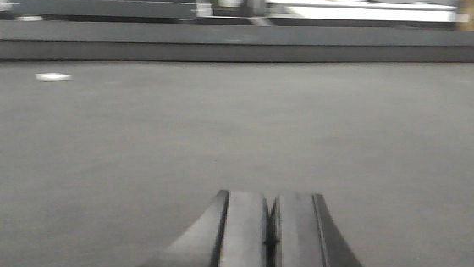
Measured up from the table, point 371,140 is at 0 cm.
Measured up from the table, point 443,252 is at 0 cm.
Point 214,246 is 16 cm above the table.
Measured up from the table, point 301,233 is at 16 cm.
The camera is 22 cm above the table.
